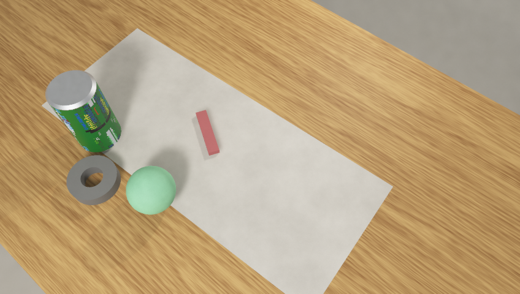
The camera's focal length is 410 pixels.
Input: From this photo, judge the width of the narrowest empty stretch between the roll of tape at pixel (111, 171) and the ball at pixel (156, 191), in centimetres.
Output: 2.9
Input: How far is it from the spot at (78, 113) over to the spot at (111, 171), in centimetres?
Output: 10.1
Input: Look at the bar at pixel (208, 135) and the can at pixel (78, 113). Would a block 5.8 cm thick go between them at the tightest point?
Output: yes
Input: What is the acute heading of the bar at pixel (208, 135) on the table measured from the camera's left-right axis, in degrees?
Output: 71
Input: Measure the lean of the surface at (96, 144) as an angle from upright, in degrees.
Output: 0
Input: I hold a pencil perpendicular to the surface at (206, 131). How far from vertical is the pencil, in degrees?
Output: 0
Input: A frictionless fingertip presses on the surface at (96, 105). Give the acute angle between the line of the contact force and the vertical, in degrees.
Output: 90
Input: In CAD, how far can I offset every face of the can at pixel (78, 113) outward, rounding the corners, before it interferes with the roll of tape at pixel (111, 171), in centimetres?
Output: 1.3
